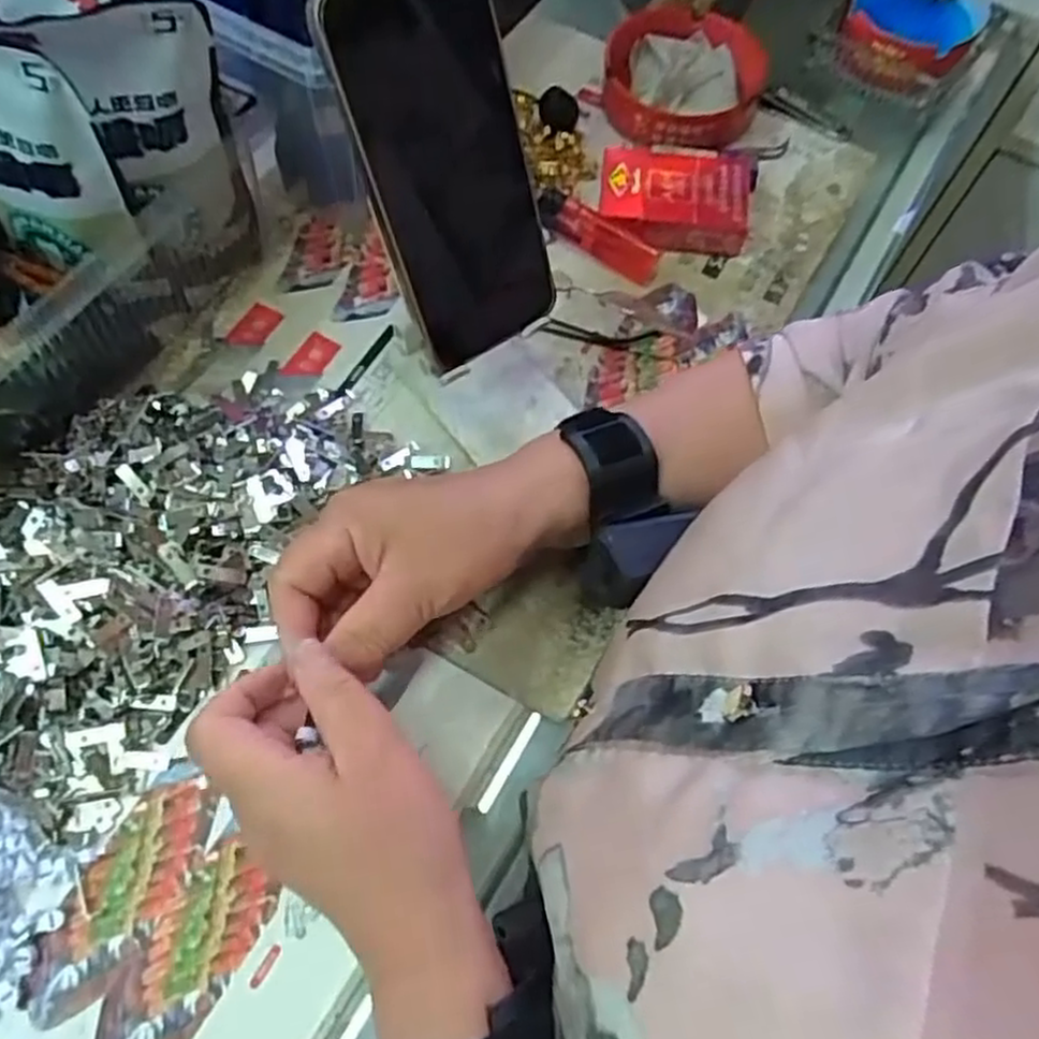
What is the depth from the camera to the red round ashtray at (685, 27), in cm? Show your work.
Edges: (602, 77), (767, 77)
Real size across the line of sight: about 10.7 cm
Apparent size = 767 - 602 = 165 px
Focal length: about 800 px
Depth = focal length * real size / apparent size = 800 * 10.7 / 165 = 51.9 cm
